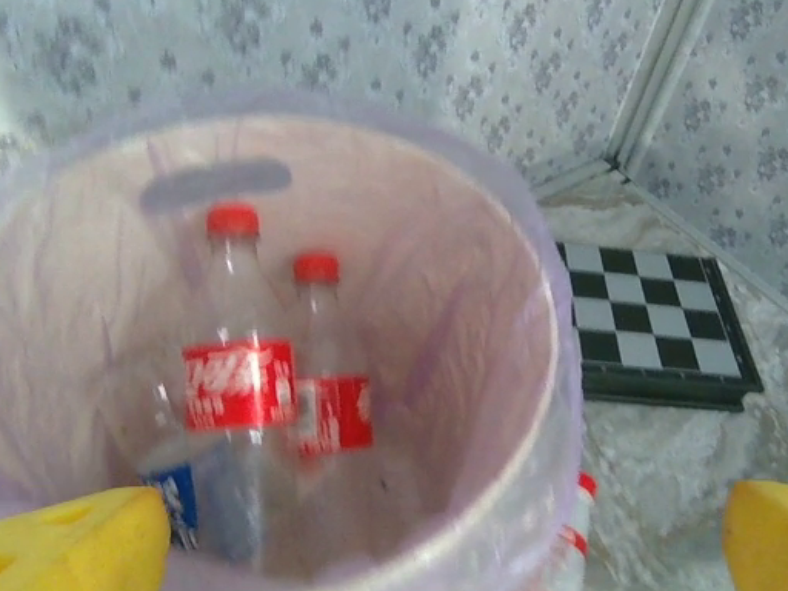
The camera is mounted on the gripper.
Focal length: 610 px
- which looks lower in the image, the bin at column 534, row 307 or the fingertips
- The fingertips
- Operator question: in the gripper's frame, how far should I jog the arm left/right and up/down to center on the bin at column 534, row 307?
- Right 44 mm, then down 56 mm
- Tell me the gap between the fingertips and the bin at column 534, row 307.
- About 196 mm
